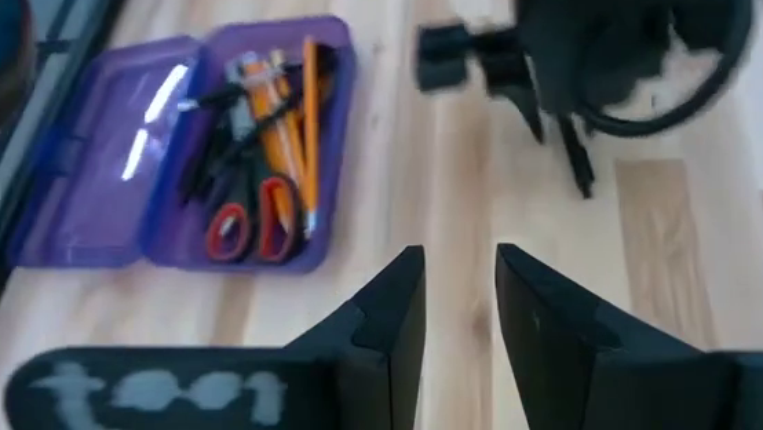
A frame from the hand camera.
The lateral shift required before the jaws line up with the purple supply box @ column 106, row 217 is 279mm to the left.
In the left-right direction, the lid @ column 106, row 142 is displaced from the claw by 305mm to the left.
Along where the gripper points, the separation between its tips and the purple supply box is 246mm.
